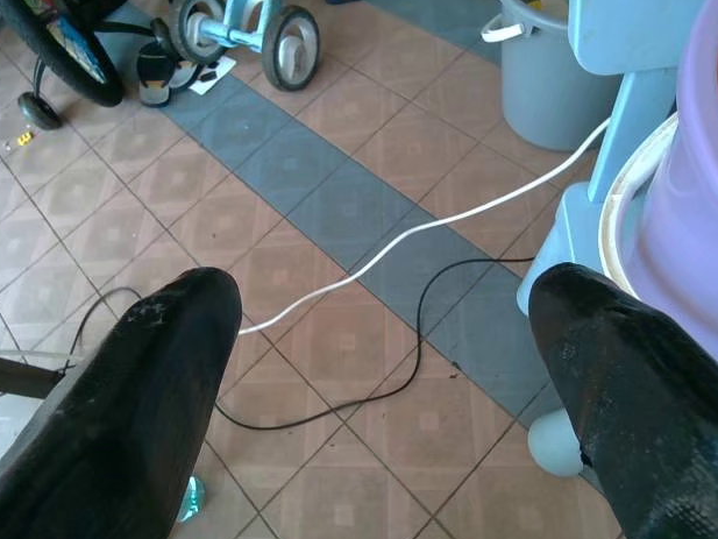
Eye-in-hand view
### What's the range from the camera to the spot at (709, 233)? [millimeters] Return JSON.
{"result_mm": 222}

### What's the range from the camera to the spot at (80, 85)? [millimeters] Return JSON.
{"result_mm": 1031}

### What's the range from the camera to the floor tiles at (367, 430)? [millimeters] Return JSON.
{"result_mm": 793}

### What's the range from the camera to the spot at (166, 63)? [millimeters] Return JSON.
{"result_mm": 1181}

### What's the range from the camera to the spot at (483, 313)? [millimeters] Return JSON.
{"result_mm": 827}

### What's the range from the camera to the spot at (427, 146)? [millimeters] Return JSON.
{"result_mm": 981}

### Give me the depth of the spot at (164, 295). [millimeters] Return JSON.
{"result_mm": 77}

